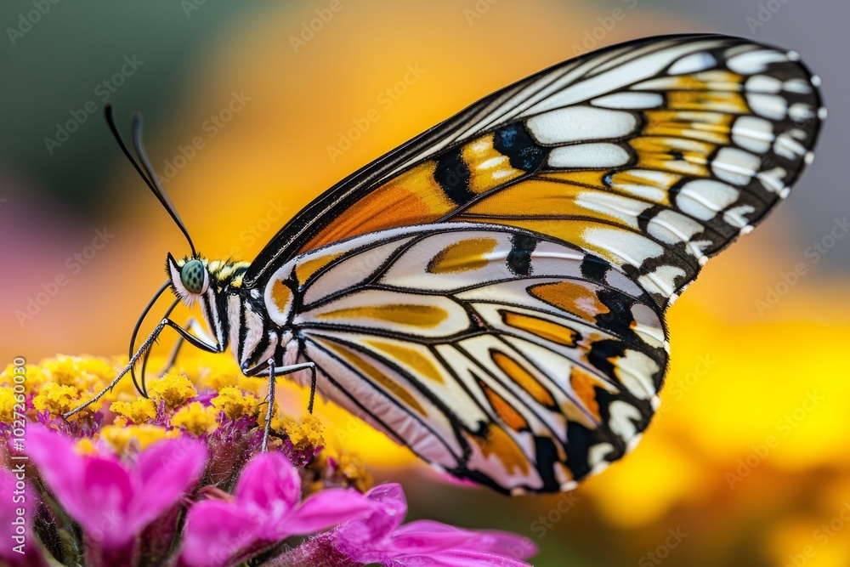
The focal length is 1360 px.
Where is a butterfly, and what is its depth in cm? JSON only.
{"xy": [518, 254], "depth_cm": 11.5}
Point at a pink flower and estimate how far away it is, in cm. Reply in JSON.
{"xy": [116, 484], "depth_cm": 8.0}
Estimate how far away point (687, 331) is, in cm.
13.5
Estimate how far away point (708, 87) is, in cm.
10.6
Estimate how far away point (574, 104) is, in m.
0.11
